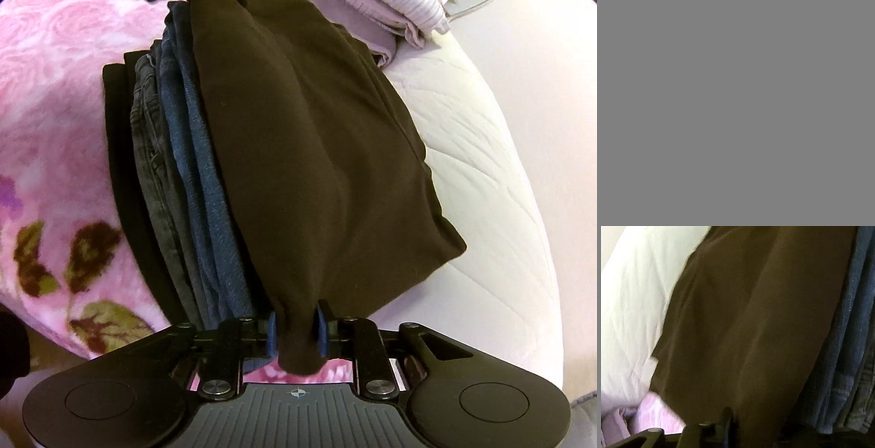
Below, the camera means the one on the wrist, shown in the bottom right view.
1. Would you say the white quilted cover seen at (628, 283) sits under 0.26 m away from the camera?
No.
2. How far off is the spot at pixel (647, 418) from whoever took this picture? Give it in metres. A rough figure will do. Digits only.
0.59
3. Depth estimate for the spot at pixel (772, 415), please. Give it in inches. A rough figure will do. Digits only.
4
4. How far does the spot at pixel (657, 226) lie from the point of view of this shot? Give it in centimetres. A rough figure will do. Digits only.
38
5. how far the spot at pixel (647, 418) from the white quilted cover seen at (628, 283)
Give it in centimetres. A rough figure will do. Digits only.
38
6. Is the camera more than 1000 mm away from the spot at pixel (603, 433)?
No.
